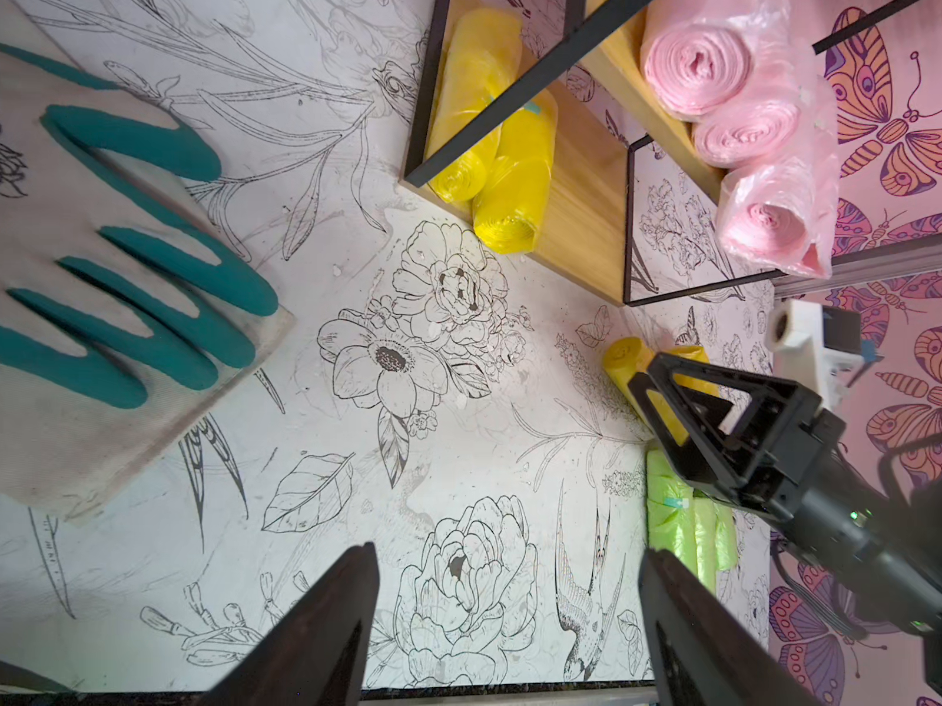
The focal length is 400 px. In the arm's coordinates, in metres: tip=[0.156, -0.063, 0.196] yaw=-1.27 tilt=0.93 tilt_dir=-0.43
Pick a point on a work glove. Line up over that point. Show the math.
Work glove: at (118, 276)
Going straight down, the gripper lands at: (298, 482)
Gap right in the image ≈ -0.085 m
Gap up in the image ≈ 0.092 m
Image right, in the arm's axes = (cos(yaw), sin(yaw)) = (cos(-1.27), sin(-1.27)) = (0.296, -0.955)
Image up, in the arm's axes = (-sin(yaw), cos(yaw)) = (0.955, 0.296)
Move = gap right × image right + gap up × image up = -0.085 × (0.296, -0.955) + 0.092 × (0.955, 0.296) = (0.063, 0.108) m
Target = tip + move = (0.156, -0.063) + (0.063, 0.108) = (0.219, 0.045) m
Length of the move = √(0.063² + 0.108²) = 0.125 m
Lined up to begin with (within 0.02 m)? 0.125 ≥ 0.02, so no
